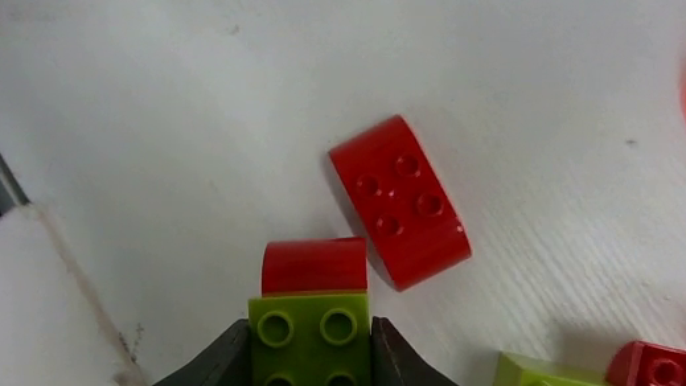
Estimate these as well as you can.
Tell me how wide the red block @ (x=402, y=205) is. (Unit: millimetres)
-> 30 millimetres
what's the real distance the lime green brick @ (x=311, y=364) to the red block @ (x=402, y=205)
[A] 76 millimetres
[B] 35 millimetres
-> A
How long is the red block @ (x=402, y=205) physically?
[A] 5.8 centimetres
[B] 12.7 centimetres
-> A
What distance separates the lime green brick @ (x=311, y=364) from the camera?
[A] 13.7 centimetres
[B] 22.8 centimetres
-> A
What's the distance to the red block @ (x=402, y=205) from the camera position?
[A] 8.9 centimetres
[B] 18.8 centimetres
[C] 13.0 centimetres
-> B
